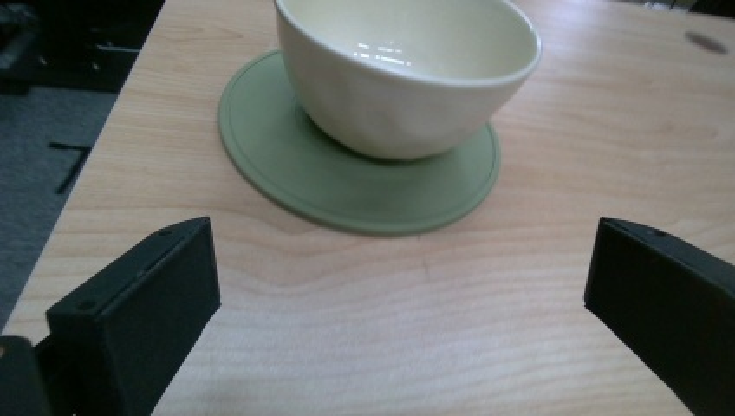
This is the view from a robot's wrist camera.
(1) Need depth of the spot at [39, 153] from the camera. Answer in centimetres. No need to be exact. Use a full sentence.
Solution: Measured from the camera, the spot at [39, 153] is 90 cm away.
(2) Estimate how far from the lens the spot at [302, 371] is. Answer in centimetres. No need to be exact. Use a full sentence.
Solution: From the viewpoint of this photo, the spot at [302, 371] is 13 cm away.
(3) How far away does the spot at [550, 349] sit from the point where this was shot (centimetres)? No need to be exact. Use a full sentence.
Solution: Relative to the camera, the spot at [550, 349] sits at a depth of 15 cm.
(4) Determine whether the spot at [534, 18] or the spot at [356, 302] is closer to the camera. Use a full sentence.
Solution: Out of the spot at [534, 18] and the spot at [356, 302], closest to the camera is the spot at [356, 302].
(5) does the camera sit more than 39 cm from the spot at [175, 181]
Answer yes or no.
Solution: no
